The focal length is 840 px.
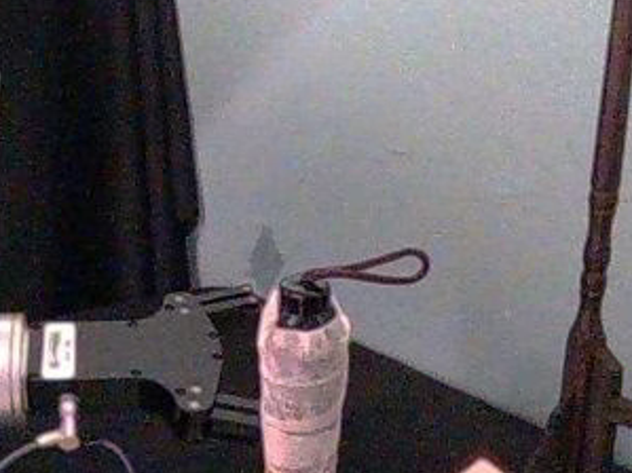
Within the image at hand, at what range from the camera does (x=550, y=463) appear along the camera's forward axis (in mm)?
425

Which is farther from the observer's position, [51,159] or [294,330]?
[51,159]

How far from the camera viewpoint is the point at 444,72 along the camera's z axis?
25.76 inches

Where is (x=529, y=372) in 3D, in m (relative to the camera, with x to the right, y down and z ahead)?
(0.158, 0.102, 0.628)

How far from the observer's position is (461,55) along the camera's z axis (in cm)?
63.8

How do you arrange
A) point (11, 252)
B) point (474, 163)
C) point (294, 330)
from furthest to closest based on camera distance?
point (11, 252) → point (474, 163) → point (294, 330)

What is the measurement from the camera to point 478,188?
2.112ft

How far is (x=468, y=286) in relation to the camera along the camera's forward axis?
0.667 metres

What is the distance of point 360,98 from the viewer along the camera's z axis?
740mm

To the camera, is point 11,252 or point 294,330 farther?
point 11,252

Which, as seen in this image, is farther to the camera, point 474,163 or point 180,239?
point 180,239

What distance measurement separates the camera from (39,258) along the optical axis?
3.209 ft

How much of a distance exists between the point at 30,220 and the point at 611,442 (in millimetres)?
738

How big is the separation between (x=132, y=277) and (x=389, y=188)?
16.14 inches

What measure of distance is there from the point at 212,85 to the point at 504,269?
1.480 ft

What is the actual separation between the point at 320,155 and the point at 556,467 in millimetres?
439

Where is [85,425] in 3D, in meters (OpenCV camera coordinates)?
(-0.173, 0.143, 0.611)

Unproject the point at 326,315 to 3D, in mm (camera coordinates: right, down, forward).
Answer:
(1, 11, 117)

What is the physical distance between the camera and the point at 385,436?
607 millimetres

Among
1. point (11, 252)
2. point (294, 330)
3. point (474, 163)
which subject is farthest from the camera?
point (11, 252)

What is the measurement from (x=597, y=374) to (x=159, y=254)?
682 millimetres

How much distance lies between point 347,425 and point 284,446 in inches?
20.05

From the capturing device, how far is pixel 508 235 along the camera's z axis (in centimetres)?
62.7
